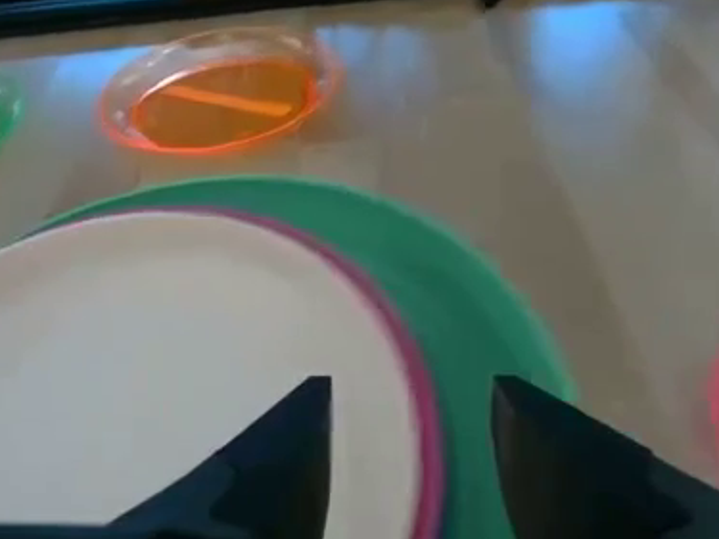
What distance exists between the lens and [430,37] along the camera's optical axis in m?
0.46

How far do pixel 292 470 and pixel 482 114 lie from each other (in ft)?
1.14

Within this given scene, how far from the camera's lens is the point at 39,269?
8.89 inches

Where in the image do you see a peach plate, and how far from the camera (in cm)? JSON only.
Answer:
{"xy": [62, 401], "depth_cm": 20.9}

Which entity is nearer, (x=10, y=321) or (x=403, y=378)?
(x=403, y=378)

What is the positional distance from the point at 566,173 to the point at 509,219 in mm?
51

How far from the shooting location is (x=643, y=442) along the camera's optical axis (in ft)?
0.74

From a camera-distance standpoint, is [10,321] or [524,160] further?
[524,160]

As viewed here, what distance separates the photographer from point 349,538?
0.16 m

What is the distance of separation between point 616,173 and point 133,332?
0.26 metres

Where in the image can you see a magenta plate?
(415, 369)

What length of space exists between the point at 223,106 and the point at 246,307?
0.23 m

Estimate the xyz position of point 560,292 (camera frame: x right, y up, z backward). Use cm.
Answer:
(9.0, -1.0, -27.8)

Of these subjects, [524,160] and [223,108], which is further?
[223,108]

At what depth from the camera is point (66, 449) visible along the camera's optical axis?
0.655 feet

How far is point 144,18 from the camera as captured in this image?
20.29 inches

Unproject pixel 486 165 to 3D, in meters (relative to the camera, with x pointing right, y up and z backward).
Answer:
(0.070, 0.057, -0.347)

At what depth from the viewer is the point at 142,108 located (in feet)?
1.36

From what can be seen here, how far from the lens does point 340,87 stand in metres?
0.42
